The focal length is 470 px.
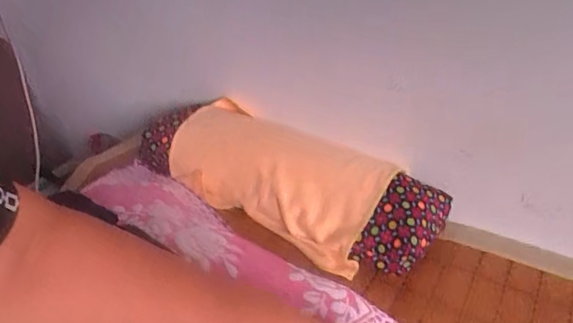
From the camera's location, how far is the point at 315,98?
64.2 cm

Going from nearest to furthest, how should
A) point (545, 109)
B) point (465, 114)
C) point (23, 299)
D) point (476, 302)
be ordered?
point (23, 299) → point (545, 109) → point (465, 114) → point (476, 302)

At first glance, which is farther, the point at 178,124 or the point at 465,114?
the point at 178,124

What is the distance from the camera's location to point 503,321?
1.543 feet

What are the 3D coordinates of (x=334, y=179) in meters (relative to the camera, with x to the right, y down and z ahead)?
(0.057, 0.021, 0.562)

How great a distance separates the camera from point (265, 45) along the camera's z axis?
2.150 feet

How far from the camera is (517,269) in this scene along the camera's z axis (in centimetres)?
52.5

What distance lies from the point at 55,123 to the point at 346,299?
82.7 centimetres

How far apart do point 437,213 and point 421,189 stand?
3.2 cm

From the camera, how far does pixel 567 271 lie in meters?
0.52

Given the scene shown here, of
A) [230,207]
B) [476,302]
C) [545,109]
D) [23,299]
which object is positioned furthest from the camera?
[230,207]

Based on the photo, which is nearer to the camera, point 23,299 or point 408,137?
point 23,299

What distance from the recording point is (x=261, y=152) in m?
0.61

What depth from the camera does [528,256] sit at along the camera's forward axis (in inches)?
21.30

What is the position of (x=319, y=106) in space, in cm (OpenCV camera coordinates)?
(4.6, -7.7, 65.4)

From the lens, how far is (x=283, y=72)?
658 millimetres

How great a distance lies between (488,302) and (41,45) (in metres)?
0.99

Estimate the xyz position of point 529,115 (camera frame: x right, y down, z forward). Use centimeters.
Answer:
(19.2, -3.6, 37.2)

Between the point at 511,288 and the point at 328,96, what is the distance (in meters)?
0.30

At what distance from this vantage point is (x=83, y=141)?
999 mm

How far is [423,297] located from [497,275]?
0.301ft

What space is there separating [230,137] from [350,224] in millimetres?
216

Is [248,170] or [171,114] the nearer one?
[248,170]
